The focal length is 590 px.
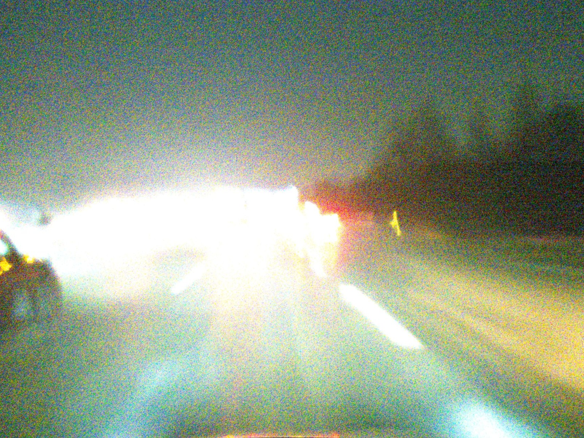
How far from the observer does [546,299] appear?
1202 cm

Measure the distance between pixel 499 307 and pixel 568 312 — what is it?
3.71ft

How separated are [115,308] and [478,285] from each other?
8480 mm

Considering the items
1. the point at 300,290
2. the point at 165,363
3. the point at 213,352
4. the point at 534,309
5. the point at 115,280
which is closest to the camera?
the point at 165,363

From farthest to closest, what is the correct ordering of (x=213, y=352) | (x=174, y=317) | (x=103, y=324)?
(x=174, y=317) → (x=103, y=324) → (x=213, y=352)

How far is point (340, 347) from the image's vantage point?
716 centimetres

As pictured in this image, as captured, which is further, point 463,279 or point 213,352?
point 463,279

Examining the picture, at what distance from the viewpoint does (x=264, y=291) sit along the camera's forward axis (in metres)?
12.6

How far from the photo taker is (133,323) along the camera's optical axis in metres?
8.60

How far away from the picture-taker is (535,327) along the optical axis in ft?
28.5

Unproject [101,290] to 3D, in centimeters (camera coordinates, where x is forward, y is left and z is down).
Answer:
(1244, 404, 144)

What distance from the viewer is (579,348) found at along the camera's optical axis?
284 inches

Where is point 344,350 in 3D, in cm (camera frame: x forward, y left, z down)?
(702, -63, 149)

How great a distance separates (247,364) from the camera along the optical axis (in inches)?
253

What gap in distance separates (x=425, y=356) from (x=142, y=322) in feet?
13.6

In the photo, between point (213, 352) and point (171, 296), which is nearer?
point (213, 352)

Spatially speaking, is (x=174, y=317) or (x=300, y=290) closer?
(x=174, y=317)

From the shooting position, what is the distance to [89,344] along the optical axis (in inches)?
280

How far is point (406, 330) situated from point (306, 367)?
8.13 feet

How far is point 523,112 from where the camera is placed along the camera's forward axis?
43.9 meters

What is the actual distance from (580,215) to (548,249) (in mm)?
6291

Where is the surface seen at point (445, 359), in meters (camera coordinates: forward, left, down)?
(6.70, -1.73, 1.52)

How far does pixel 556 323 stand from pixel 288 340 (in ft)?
14.3
